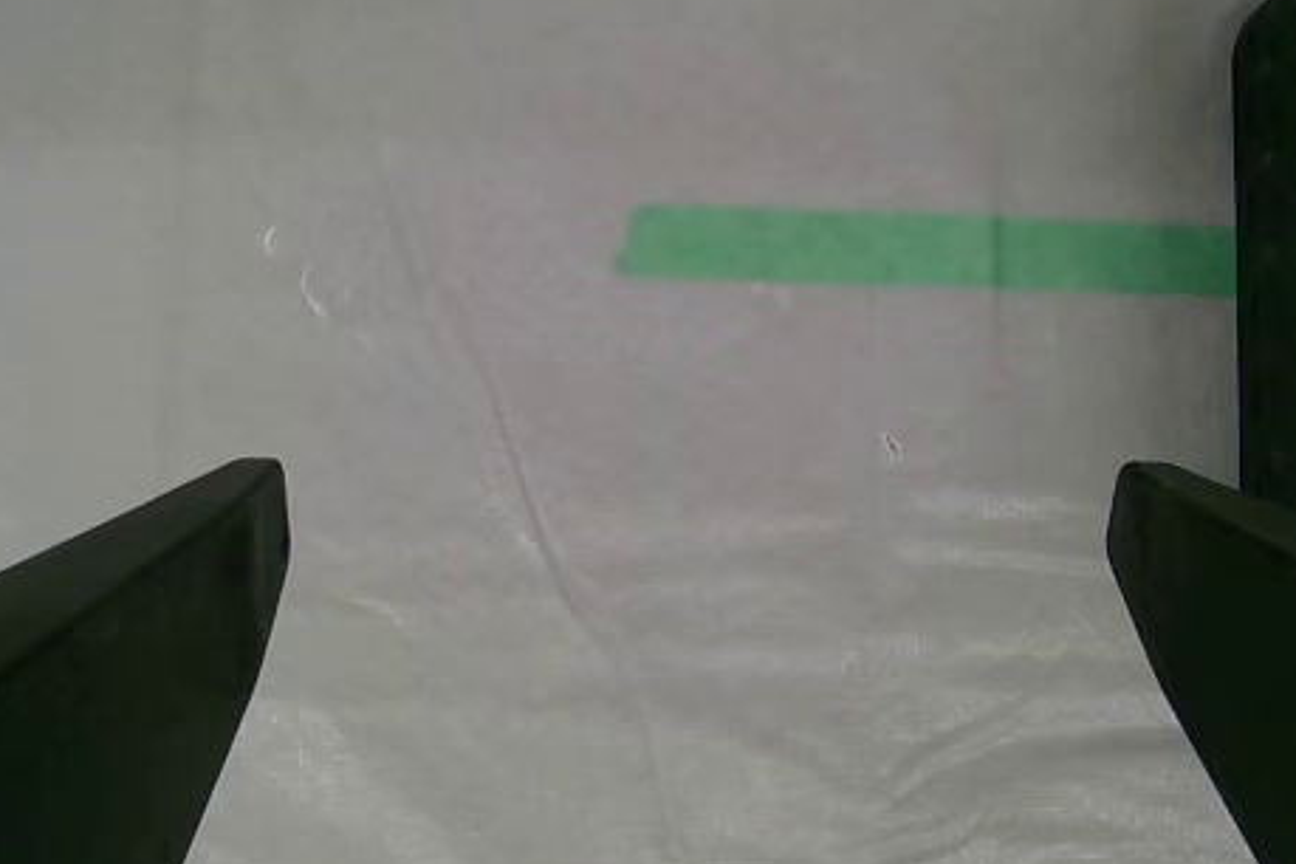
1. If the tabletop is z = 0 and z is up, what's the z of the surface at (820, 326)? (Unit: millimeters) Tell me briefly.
It's 0 millimeters up.
